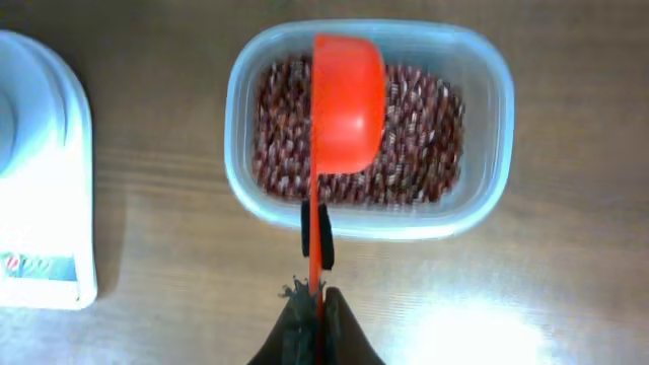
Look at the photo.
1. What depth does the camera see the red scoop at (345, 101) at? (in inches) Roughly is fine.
Roughly 5 inches from the viewpoint.
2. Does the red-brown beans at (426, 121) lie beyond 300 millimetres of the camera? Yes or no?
No.
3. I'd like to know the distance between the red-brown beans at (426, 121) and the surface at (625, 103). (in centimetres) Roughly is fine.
Looks like 16 centimetres.
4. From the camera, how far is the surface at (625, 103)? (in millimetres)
The camera is 240 millimetres from the surface at (625, 103).
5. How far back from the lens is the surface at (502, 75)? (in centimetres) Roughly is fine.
About 18 centimetres.
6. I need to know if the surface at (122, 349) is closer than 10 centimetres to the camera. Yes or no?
No.
